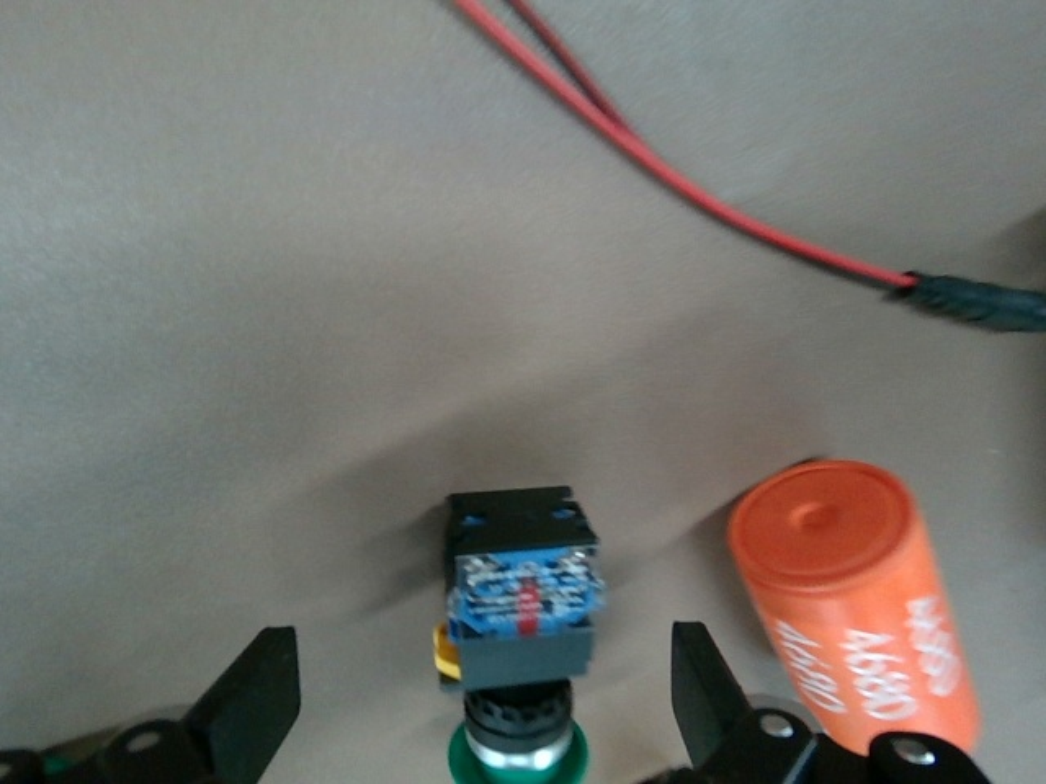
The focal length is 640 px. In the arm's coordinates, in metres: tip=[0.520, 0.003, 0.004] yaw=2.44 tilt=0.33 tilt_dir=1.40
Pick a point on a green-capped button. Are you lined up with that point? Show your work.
Green-capped button: pixel (520, 631)
Where the gripper would land: (488, 638)
Gap right in the image ≈ 0.006 m
Gap up in the image ≈ 0.013 m
Image right, in the arm's axes = (cos(yaw), sin(yaw)) = (cos(2.44), sin(2.44)) = (-0.764, 0.645)
Image up, in the arm's axes = (-sin(yaw), cos(yaw)) = (-0.645, -0.764)
Move = gap right · image right + gap up · image up = 0.006 · (-0.764, 0.645) + 0.013 · (-0.645, -0.764) = (-0.013, -0.006) m
Goal = tip + move = (0.520, 0.003) + (-0.013, -0.006) = (0.507, -0.003) m
Distance to move = √((-0.013)² + (-0.006)²) = 0.014 m
Lined up (within 0.02 m)? 0.014 < 0.02, so yes
